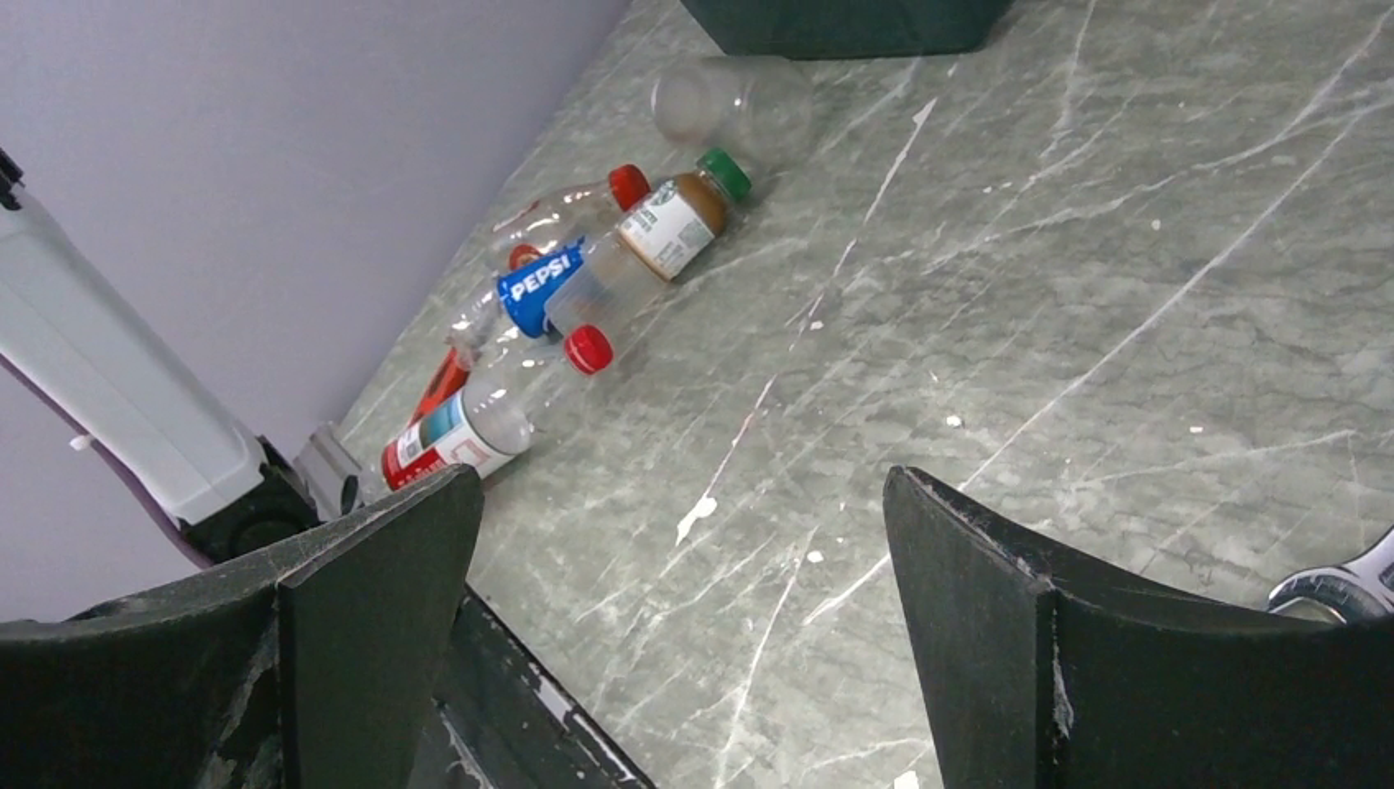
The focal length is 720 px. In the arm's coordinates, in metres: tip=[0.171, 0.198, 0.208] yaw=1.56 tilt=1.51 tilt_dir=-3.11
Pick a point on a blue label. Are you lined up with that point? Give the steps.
Blue label: at (530, 286)
Spot straight below the gripper: (987, 680)
Gap right in the image ≈ -0.264 m
Gap up in the image ≈ 0.313 m
Image right, in the arm's axes = (cos(yaw), sin(yaw)) = (cos(1.56), sin(1.56)) = (0.011, 1.000)
Image up, in the arm's axes = (-sin(yaw), cos(yaw)) = (-1.000, 0.011)
Move = gap right × image right + gap up × image up = -0.264 × (0.011, 1.000) + 0.313 × (-1.000, 0.011) = (-0.316, -0.261) m
Goal = tip + move = (0.171, 0.198) + (-0.316, -0.261) = (-0.145, -0.063) m
Distance to move = √((-0.316)² + (-0.261)²) = 0.410 m
Lined up (within 0.02 m)? 0.410 ≥ 0.02, so no
